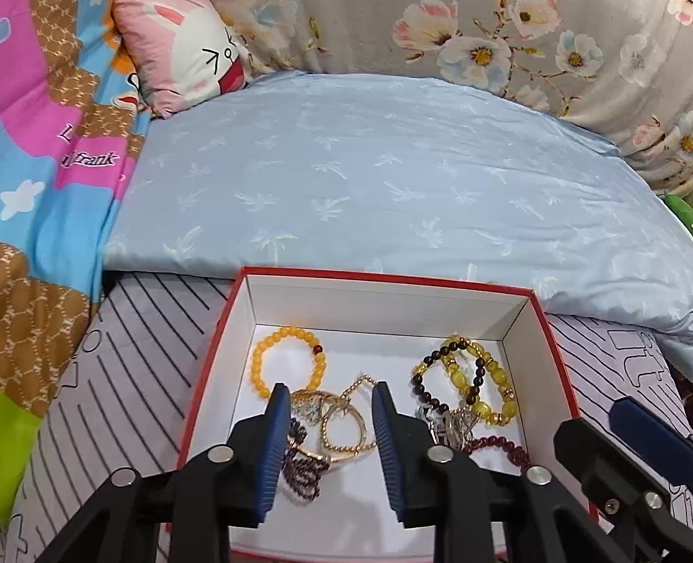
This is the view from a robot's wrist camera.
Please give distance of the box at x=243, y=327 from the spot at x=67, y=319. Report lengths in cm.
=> 19.9 centimeters.
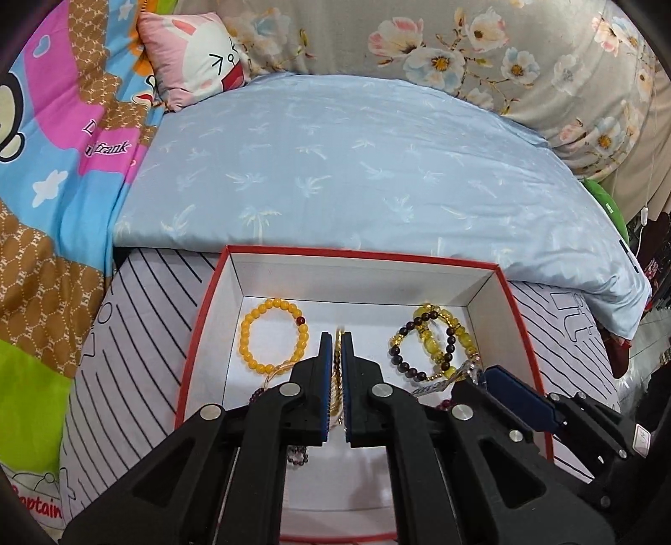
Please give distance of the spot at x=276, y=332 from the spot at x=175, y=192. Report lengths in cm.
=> 21.2 centimeters.
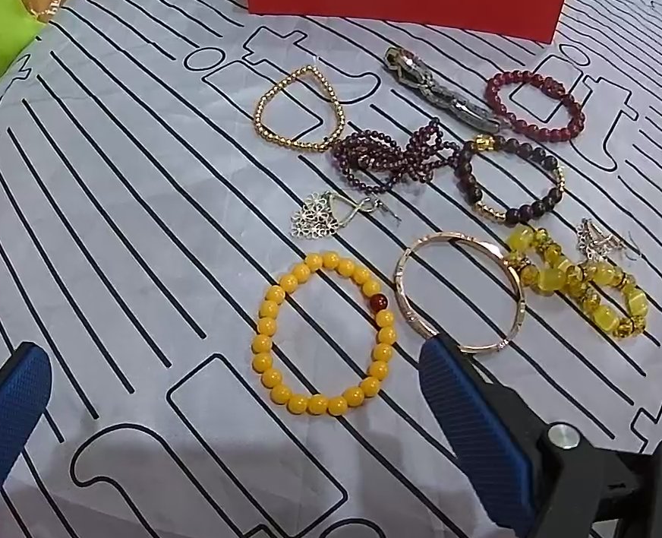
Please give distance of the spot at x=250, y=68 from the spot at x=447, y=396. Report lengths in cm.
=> 22.9 centimeters.
